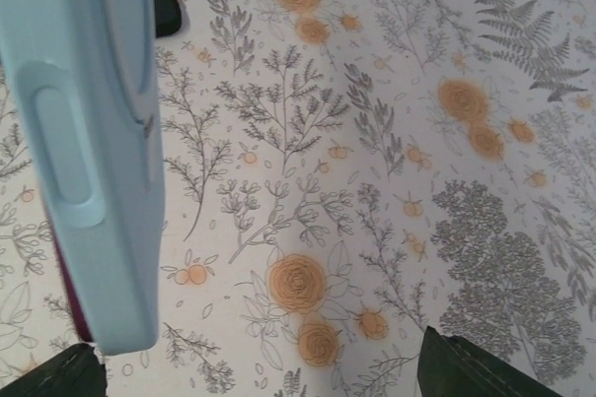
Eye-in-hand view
(1) If the photo were rotated 360 degrees, which side would the black phone located at x=166, y=1 end up on, left or right?
Solution: left
(2) To bring the black phone located at x=166, y=1 to the middle of the view, should the viewport pan left or right?
Solution: left
